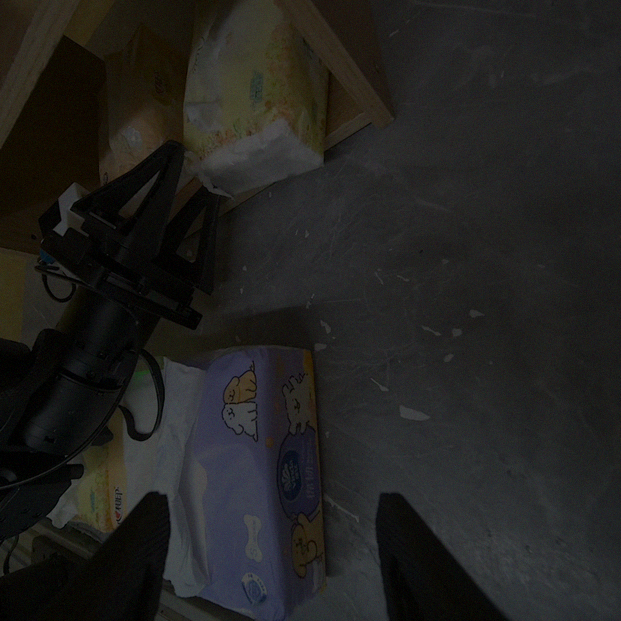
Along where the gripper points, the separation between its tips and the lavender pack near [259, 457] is 0.07 m.
